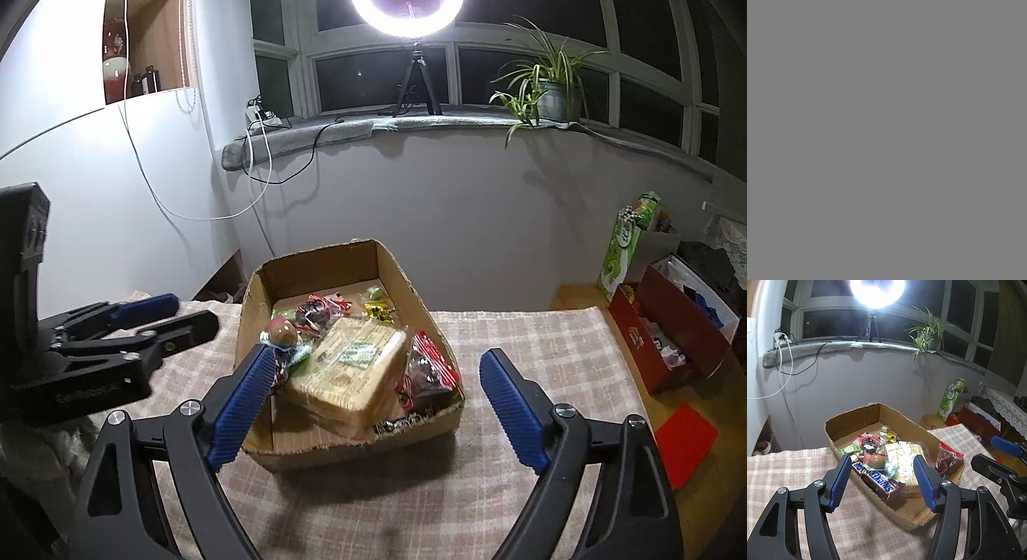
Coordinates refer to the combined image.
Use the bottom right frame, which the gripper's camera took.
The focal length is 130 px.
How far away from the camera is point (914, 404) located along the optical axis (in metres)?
0.818

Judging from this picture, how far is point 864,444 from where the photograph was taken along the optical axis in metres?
0.253

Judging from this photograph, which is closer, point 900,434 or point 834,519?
point 834,519

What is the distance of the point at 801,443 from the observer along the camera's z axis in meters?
0.674

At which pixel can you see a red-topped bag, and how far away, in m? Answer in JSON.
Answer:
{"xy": [948, 461], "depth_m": 0.220}

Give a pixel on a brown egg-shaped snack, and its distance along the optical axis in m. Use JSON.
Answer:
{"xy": [877, 461], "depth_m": 0.200}

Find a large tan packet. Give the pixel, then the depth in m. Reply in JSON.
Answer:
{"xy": [904, 452], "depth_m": 0.249}

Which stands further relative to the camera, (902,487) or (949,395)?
(949,395)

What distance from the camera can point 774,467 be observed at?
0.192 meters

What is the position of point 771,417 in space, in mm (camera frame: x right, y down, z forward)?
(-616, -22, 511)

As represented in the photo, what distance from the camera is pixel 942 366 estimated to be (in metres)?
0.719

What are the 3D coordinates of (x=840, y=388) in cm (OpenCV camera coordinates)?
(-22.0, -15.0, 59.2)

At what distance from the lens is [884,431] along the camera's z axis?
0.329m

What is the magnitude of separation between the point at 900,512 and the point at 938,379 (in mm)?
778

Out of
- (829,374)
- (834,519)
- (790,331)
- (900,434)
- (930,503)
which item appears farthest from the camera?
(790,331)

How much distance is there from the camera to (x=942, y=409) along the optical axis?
905 mm

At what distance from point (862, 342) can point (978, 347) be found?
198.2 centimetres

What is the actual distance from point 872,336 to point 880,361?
14.0 centimetres

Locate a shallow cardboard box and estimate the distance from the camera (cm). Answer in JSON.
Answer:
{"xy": [850, 422], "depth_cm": 30.4}

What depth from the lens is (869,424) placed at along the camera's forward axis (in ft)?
1.158

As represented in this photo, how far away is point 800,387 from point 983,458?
670mm
